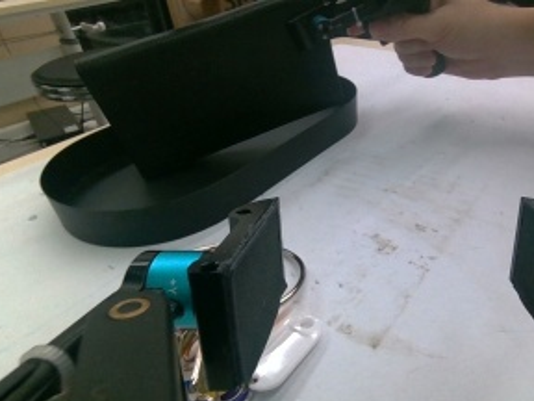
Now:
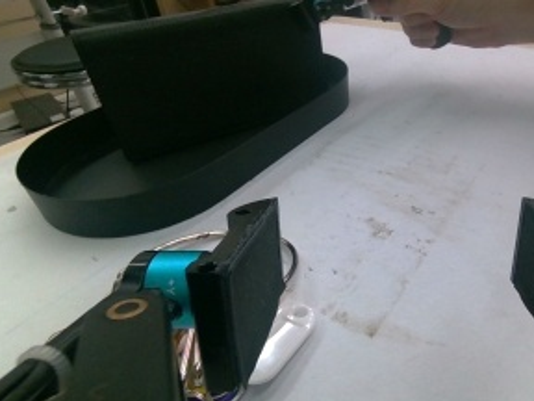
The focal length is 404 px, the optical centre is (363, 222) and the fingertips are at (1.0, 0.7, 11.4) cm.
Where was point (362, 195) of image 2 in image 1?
[368, 212]
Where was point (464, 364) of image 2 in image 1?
[463, 377]
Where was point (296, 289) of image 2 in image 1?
[303, 301]
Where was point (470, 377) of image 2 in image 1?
[468, 390]
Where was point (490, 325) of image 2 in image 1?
[489, 340]
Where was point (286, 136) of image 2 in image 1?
[296, 153]
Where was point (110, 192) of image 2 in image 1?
[126, 203]
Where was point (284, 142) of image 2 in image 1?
[294, 158]
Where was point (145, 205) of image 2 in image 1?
[159, 216]
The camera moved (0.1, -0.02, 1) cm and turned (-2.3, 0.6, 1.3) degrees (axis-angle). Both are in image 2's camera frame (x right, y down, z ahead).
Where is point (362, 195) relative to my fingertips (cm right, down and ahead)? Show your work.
Same point in image 1: (368, 212)
Lens distortion: small
With the camera's turn undone = (368, 212) rotated by (2.3, -0.6, -1.3) degrees = (363, 196)
Disparity in x = 363 − 362 = 1 px, too small to triangulate
Depth ≈ 28.2 cm
Right of the camera = (x − centre x) × depth ÷ focal length = (362 − 363) × 28.2 ÷ 404 = -0.1 cm
Down from the camera = (y − centre y) × depth ÷ focal length = (195 − 222) × 28.2 ÷ 404 = -1.9 cm
Offset = (right, down, depth) − fingertips = (-0.1, -1.9, 28.2) − (1.0, 0.7, 11.4) = (-1.1, -2.6, 16.8) cm
Is that point where the fingertips would close? no
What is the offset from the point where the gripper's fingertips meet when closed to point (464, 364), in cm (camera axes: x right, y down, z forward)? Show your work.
Same point in image 1: (463, 377)
Lens distortion: small
With the camera's turn undone = (463, 377) rotated by (2.3, -0.6, -1.3) degrees = (460, 356)
Disparity in y = 356 − 364 = -8 px, too small to triangulate
Depth ≈ 18.0 cm
Right of the camera = (x − centre x) × depth ÷ focal length = (464 − 363) × 18.0 ÷ 404 = 4.5 cm
Down from the camera = (y − centre y) × depth ÷ focal length = (364 − 222) × 18.0 ÷ 404 = 6.3 cm
Offset = (right, down, depth) − fingertips = (4.5, 6.3, 18.0) − (1.0, 0.7, 11.4) = (3.5, 5.6, 6.6) cm
Is that point where the fingertips would close? no
